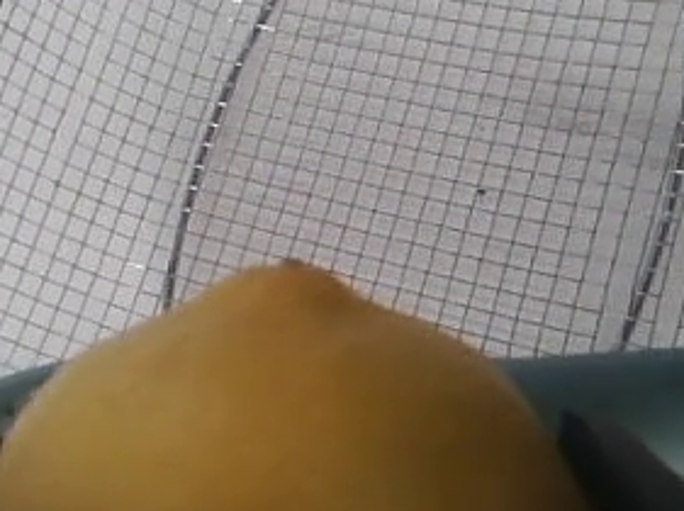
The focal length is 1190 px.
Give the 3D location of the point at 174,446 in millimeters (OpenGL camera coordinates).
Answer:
(-13, -14, -91)

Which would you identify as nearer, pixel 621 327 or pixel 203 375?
pixel 203 375

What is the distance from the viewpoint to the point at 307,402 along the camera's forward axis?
0.305 ft

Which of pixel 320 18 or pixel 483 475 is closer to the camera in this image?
pixel 483 475

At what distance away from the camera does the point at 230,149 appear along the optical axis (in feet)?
1.107

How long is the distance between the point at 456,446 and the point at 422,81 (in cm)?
24.1

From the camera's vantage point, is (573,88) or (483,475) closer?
(483,475)

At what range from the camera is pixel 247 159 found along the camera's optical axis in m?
0.335

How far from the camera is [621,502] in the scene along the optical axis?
10.1cm

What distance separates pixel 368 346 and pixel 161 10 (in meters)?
0.263

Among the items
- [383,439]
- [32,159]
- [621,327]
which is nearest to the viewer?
[383,439]

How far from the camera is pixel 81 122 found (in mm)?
335

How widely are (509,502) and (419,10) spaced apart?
0.830ft

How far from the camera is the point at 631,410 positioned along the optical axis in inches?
5.17

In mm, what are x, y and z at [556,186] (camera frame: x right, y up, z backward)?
(54, 18, -308)

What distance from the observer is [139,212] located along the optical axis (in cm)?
33.7

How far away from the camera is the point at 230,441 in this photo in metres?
0.090

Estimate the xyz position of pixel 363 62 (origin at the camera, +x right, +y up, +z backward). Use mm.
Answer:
(6, 54, -333)

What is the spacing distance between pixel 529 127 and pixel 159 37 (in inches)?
4.34

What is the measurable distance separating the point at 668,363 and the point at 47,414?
6.8 cm

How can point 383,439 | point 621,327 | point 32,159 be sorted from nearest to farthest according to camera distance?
point 383,439
point 621,327
point 32,159

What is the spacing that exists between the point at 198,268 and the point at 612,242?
0.110 metres

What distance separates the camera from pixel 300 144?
332 millimetres
